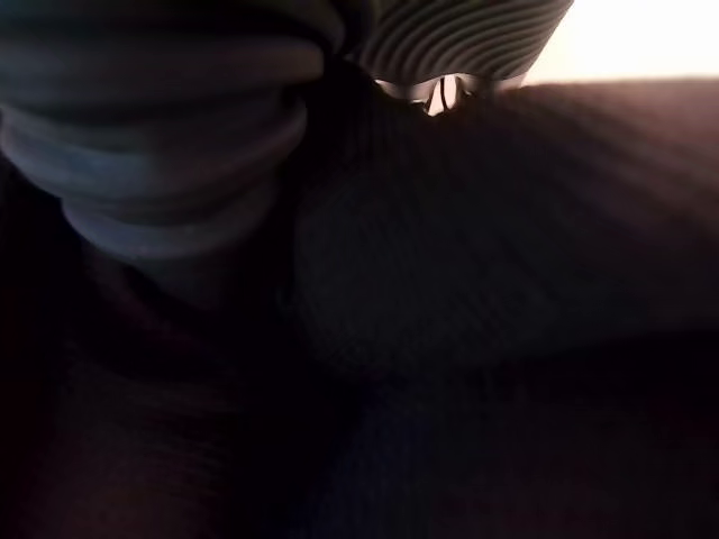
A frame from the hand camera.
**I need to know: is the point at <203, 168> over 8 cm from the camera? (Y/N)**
N

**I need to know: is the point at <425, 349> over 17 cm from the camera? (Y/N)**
N

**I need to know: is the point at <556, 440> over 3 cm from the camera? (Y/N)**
Y

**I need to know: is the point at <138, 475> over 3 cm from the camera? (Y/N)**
Y

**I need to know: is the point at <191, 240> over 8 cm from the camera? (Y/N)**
N

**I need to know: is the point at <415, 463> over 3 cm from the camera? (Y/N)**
Y

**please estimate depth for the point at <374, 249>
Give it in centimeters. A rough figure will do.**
7 cm

